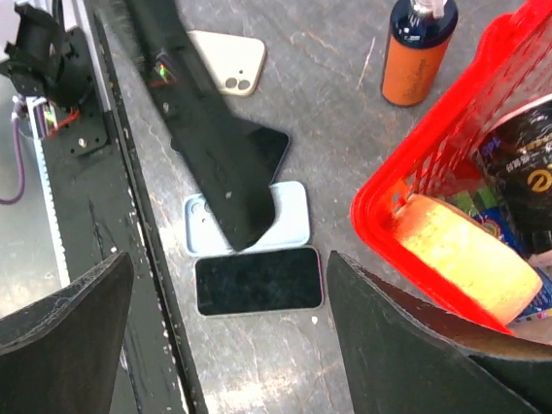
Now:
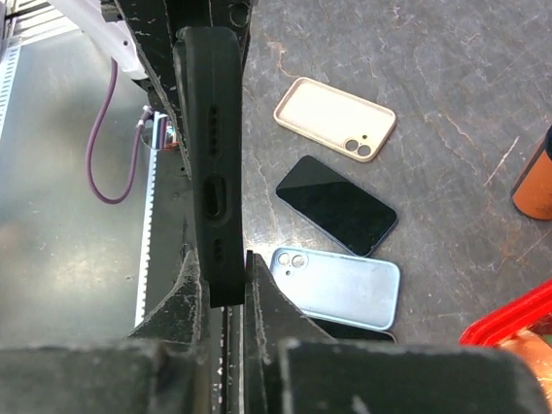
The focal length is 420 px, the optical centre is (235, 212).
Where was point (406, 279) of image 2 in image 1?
[312, 192]
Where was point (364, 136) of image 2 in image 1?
[241, 71]
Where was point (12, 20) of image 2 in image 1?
out of view
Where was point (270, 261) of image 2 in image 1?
[184, 214]
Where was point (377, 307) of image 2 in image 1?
[292, 226]
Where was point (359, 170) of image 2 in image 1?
[244, 105]
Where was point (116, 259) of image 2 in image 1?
[29, 262]
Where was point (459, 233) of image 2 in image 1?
[346, 138]
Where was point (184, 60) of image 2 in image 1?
moved
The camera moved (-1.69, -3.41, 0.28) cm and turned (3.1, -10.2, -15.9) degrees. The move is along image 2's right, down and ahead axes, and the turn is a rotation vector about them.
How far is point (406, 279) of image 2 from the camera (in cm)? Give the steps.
Same point in image 1: (312, 192)
Lens distortion: small
With the camera's turn undone = (312, 192) rotated by (-3.1, 10.2, 15.9) degrees = (391, 248)
Parallax in y = 248 − 279 = -31 px
Pixels from centre = 248 − 212 = 36 px
Depth = (focal length × move down − pixels from centre × move ahead) / parallax = (420 × (-3.41) − 36 × 0.28) / (-31) = (-1432.2 − 10.08) / (-31) = -1442.28 / (-31) = 46.5 cm
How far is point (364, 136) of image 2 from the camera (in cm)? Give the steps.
Same point in image 1: (241, 71)
Lens distortion: small
With the camera's turn undone = (241, 71) rotated by (-3.1, 10.2, 15.9) degrees = (351, 110)
Parallax in y = 110 − 136 = -26 px
Pixels from centre = 110 − 212 = -102 px
Depth = (focal length × move down − pixels from centre × move ahead) / parallax = (420 × (-3.41) − (-102) × 0.28) / (-26) = (-1432.2 − (-28.56)) / (-26) = -1403.64 / (-26) = 54.0 cm
